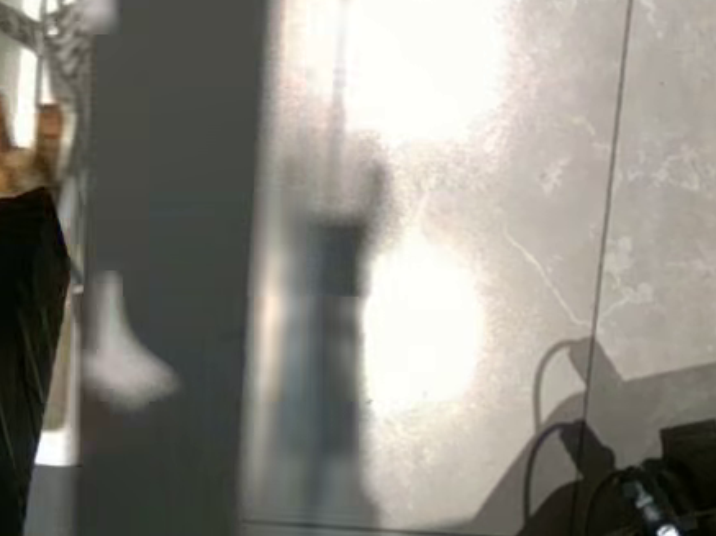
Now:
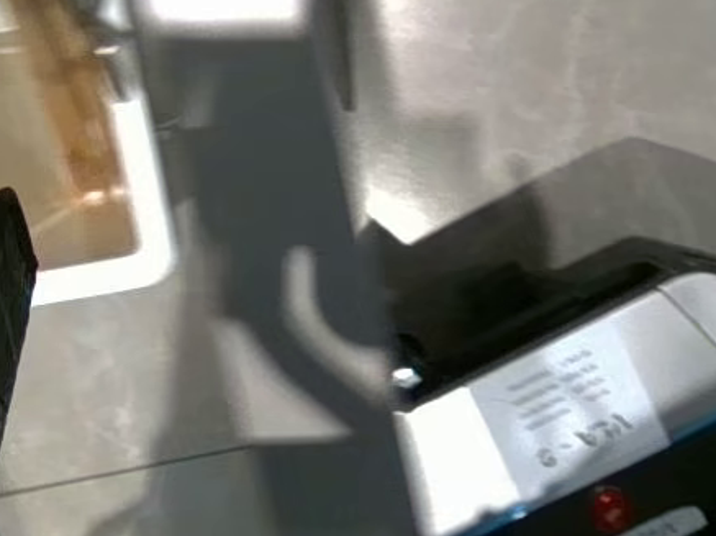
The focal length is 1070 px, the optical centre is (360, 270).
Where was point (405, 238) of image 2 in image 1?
[625, 374]
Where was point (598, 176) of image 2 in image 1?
out of view
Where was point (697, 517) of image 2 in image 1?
out of view
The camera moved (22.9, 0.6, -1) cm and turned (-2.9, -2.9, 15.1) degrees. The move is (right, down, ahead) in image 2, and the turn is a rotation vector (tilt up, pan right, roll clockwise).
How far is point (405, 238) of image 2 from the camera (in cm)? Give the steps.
In image 1: (625, 374)
Lens distortion: small
Corrected for the turn = (625, 374) rotated by (2.9, 2.9, -15.1) degrees = (693, 241)
Disparity in x = 693 − 405 = 288 px
Pixels from centre = 693 − 360 = 333 px
Depth = (focal length × move right − pixels from centre × move ahead) / disparity = (1070 × 22.9 − 333 × (-1)) / 288 = (24503 − (-333)) / 288 = 24836 / 288 = 86.2 cm
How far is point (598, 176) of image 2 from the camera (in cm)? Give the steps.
In image 1: out of view, so can't triangulate
Depth ≈ 84.8 cm
